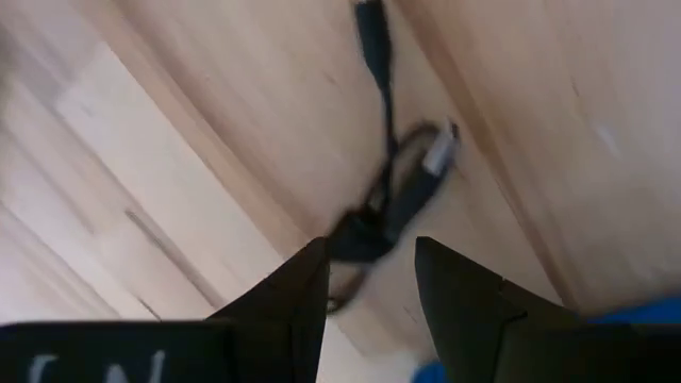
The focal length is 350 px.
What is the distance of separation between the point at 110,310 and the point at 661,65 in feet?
0.881

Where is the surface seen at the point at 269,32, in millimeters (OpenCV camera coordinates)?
(-25, -56, 117)

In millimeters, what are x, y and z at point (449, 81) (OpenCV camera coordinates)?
(35, -37, 113)

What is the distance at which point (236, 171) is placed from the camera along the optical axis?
0.143 m

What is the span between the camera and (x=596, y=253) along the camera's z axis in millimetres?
129

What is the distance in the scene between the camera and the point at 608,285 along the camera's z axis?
133 mm

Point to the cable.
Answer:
[388, 192]

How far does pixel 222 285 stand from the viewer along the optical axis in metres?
0.171

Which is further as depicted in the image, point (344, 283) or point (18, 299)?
point (18, 299)

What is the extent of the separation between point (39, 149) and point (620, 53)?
230 mm

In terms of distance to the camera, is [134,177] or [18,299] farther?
[18,299]

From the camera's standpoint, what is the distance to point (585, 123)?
111 mm

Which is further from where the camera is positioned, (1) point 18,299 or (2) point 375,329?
(1) point 18,299

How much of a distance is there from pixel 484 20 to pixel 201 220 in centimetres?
13.6

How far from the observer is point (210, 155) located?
14.2 centimetres

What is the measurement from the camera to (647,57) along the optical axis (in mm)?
101

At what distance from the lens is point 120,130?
0.145 meters

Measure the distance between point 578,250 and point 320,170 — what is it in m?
0.103
